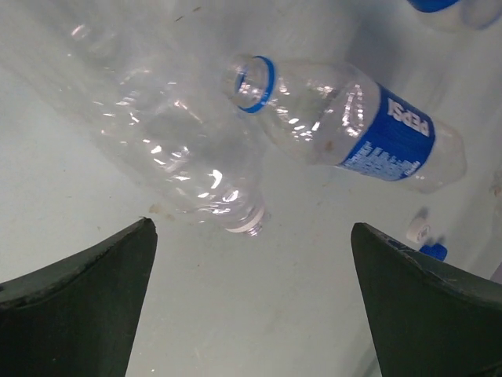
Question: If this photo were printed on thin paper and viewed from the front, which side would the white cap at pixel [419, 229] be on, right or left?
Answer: right

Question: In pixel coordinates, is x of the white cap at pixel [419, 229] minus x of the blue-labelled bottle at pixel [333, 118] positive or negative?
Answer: positive

